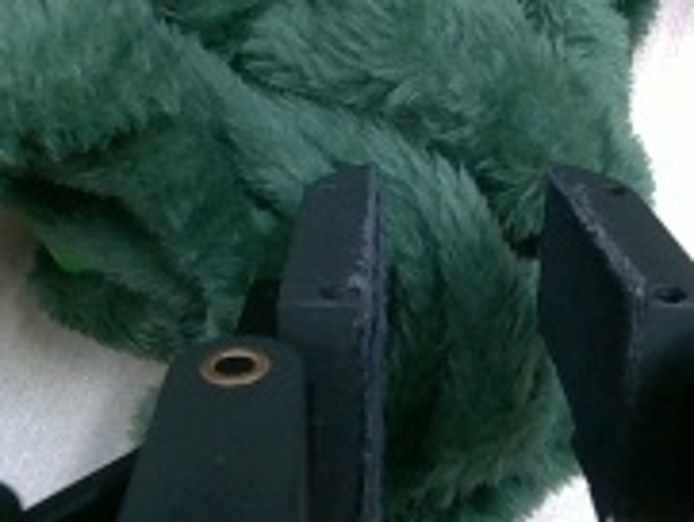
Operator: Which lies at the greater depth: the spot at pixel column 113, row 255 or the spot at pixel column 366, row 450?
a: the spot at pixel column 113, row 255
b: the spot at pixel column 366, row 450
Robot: a: the spot at pixel column 113, row 255
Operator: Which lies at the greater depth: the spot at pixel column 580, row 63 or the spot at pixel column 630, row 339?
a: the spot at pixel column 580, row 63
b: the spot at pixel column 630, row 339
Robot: a: the spot at pixel column 580, row 63
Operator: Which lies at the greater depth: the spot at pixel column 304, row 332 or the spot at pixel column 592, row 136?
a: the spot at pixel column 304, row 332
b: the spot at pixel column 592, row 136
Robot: b: the spot at pixel column 592, row 136
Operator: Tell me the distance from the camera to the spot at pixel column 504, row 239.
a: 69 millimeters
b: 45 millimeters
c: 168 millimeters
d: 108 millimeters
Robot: d: 108 millimeters
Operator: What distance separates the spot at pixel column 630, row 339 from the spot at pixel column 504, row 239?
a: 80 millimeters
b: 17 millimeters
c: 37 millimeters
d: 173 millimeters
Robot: c: 37 millimeters
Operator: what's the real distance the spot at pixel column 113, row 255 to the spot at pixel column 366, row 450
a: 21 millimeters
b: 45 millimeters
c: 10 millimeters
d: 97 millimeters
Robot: b: 45 millimeters
